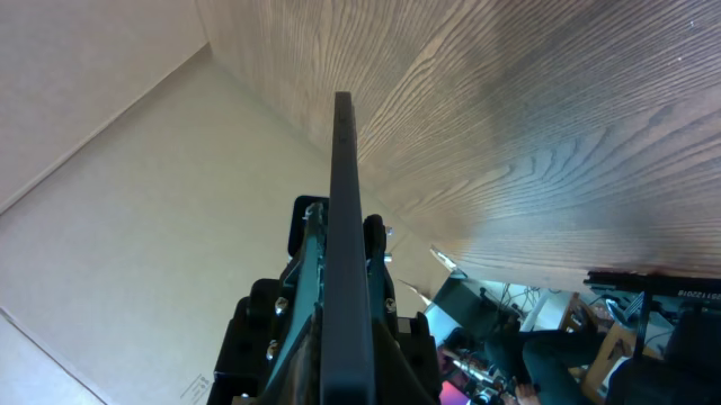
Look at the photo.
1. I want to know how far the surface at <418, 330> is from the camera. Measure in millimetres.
188 mm
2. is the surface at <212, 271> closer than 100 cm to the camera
yep
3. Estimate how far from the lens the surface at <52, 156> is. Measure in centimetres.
70.8 cm
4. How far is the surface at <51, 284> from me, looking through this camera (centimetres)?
72.4 cm
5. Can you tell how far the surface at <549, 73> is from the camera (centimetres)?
30.0 cm
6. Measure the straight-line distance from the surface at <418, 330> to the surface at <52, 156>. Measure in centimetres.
83.0 cm
